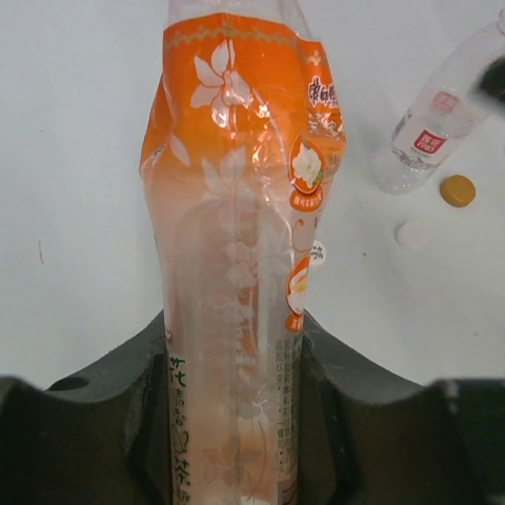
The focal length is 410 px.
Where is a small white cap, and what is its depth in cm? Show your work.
Location: (411, 236)
Edge pixels: (402, 225), (424, 246)
Apparent size = √((424 − 402)² + (246 − 225)²) = 30 px
Real size ≈ 3.5 cm
Depth = focal length × real size / apparent size = 410 × 3.5 / 30 = 47.8 cm
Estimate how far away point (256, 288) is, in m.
0.086
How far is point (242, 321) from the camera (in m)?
0.087
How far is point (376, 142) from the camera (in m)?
0.518
